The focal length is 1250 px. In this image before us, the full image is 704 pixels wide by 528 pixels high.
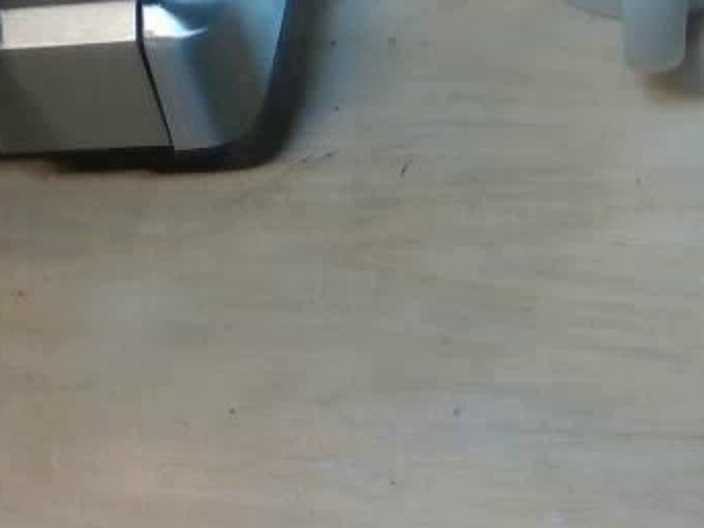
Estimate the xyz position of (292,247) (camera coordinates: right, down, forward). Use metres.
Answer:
(-0.017, -0.005, 0.357)

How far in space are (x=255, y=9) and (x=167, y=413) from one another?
11.6 cm

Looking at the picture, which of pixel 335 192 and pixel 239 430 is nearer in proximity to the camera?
pixel 239 430

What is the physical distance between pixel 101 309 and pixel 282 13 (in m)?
0.102

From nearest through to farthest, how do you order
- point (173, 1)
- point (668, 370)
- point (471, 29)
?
point (668, 370) < point (173, 1) < point (471, 29)

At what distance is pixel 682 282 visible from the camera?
319mm

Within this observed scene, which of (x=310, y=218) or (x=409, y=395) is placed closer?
(x=409, y=395)

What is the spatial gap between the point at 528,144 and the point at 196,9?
0.099m

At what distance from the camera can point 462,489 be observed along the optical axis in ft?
0.989

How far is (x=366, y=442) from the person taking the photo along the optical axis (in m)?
0.316

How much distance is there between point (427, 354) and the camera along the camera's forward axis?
0.326 metres

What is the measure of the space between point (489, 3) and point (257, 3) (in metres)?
0.077

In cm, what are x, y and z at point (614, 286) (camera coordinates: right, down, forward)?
(6.8, 0.6, 32.4)

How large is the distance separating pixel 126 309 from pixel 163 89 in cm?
6.3

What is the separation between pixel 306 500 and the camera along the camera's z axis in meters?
0.310

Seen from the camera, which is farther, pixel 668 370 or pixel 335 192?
pixel 335 192

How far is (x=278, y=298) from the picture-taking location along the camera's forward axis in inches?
13.72

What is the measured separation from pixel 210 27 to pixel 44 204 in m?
0.086

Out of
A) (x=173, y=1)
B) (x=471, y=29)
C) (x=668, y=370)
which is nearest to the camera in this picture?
(x=668, y=370)

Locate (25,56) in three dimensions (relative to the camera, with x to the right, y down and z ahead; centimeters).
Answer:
(-8.9, -5.7, 35.2)

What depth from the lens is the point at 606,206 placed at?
13.34 inches

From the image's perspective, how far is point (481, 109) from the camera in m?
0.369

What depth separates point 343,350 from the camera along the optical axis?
1.094 ft
